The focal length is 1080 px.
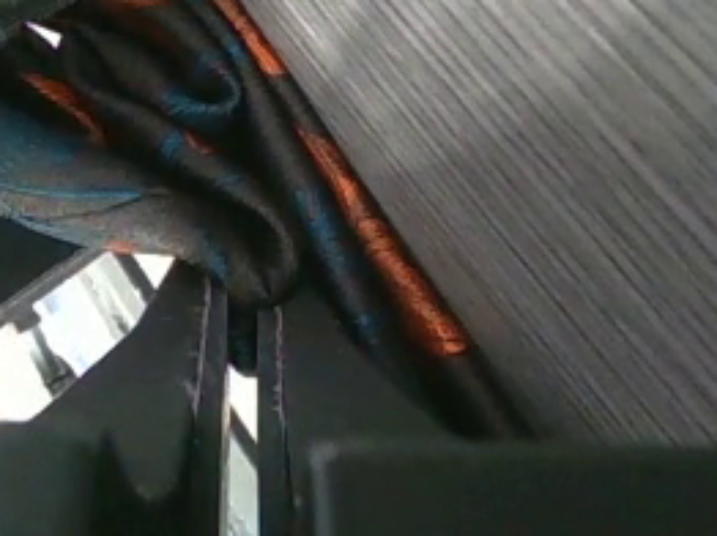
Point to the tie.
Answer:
(121, 157)

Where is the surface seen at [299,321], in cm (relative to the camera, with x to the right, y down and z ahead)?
(-0.6, 0.5, 10.8)

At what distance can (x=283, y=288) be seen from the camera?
118 mm

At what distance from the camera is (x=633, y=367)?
10.0 centimetres

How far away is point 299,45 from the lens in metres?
0.124

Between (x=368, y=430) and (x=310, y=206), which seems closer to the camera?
(x=368, y=430)

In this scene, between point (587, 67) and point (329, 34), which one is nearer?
point (587, 67)

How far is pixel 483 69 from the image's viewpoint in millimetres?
93

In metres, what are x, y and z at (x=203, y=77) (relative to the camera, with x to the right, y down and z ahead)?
(-0.020, -0.024, 0.134)

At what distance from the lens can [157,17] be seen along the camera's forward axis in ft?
0.442

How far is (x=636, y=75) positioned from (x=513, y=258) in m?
0.035

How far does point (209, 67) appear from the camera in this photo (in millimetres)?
132

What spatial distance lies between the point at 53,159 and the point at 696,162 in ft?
0.265

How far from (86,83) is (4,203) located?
0.019 m

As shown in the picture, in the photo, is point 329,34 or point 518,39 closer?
point 518,39

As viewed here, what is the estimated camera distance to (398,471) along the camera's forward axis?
3.5cm

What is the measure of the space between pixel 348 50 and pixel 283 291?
2.7cm

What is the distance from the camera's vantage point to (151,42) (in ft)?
0.450
